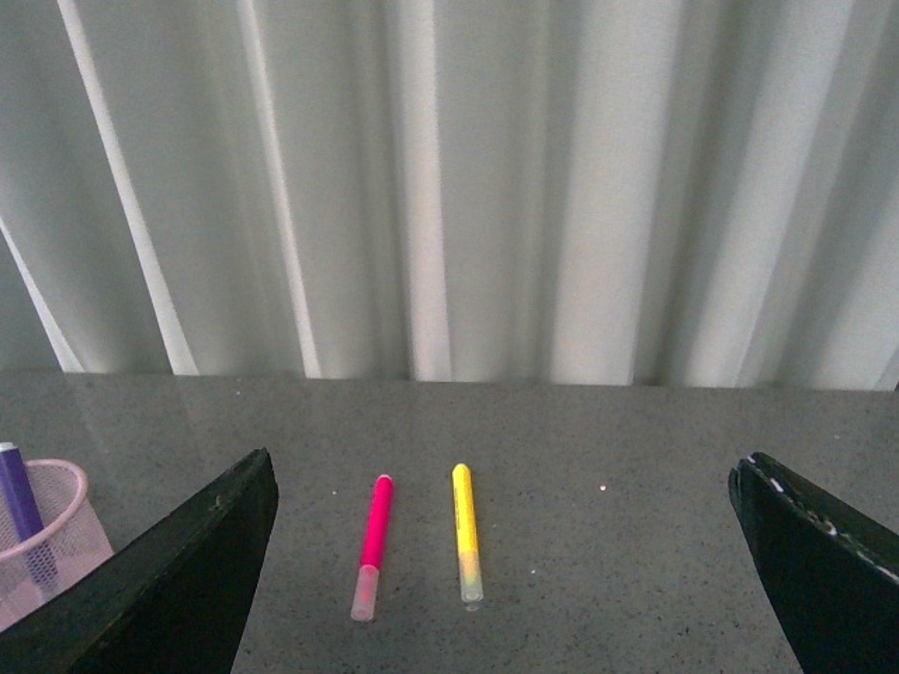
What is the lateral distance, with direction, from the gripper tips to the pink pen? [centimetres] Use signs: + is right.
-6.7
Please find the distance between the yellow marker and the gripper's fingertips. [centimetres]
36.6
wrist cam: the pink pen above or below the jaws' center line, how far
[centimetres] Use signs: + is down.
28.1
how far is the pink pen in front of gripper along the direction its pointing
[centimetres]
22.7
